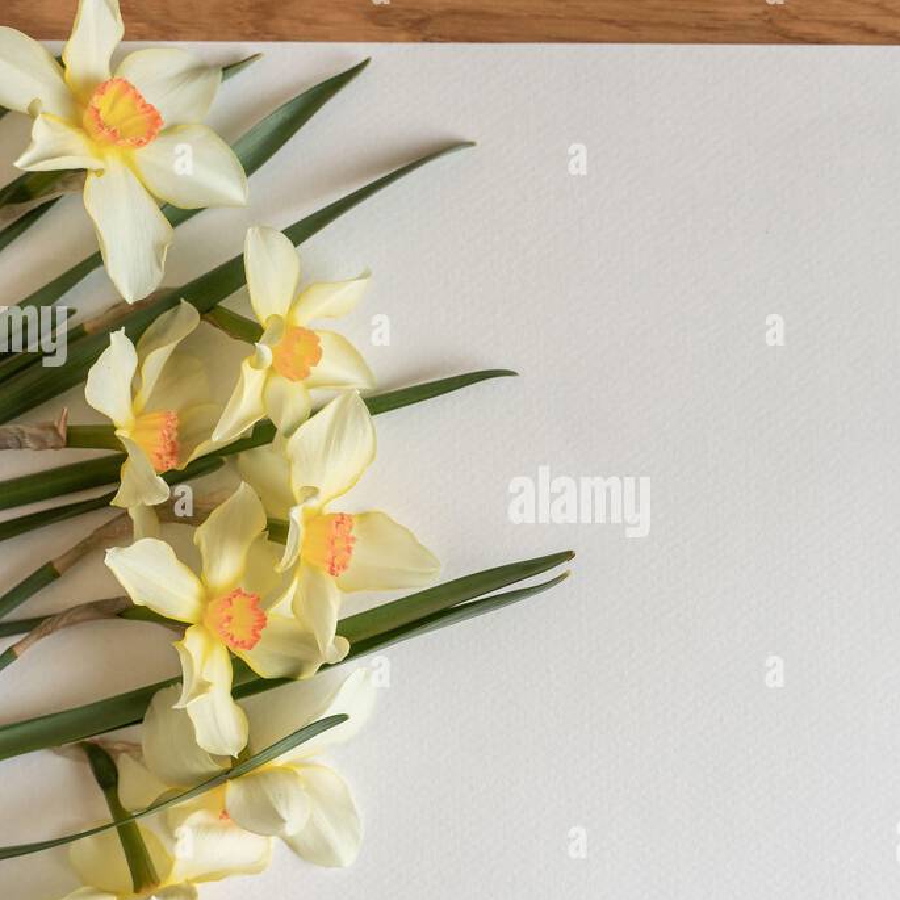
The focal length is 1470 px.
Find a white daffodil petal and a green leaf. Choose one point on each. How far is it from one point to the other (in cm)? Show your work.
White daffodil petal: at (128, 230), depth ≈ 43.1 cm
Green leaf: at (142, 697), depth ≈ 44.5 cm
Difference across the image ≈ 13.8 cm
Depth difference = 44.5 - 43.1 = 1.4 cm
Straight-line distance = √(difference across the image² + depth difference²) = √(13.8² + 1.4²) = 13.9 cm
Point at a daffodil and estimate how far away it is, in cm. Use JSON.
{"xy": [111, 125], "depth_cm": 42.9}
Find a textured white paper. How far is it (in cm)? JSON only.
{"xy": [779, 545], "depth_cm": 46.6}
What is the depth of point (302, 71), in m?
0.46
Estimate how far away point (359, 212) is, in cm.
46.4
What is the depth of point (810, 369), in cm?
46.6
